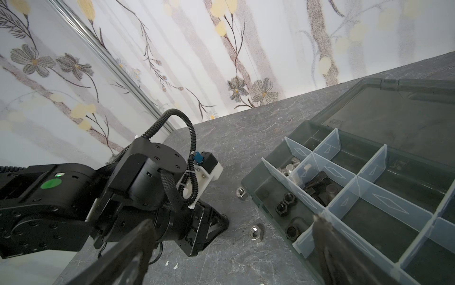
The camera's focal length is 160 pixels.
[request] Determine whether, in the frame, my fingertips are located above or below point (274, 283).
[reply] above
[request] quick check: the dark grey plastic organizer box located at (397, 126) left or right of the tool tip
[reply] right
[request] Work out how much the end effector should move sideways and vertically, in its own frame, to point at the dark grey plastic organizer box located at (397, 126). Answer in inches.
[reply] right 11.9 in; down 1.1 in
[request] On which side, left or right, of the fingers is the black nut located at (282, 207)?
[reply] right
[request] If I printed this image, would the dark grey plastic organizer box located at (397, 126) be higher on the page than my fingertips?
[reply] yes
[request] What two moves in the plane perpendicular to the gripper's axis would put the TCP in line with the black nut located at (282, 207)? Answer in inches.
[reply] right 3.6 in; down 6.0 in
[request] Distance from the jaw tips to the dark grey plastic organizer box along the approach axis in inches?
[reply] approximately 8.1 in
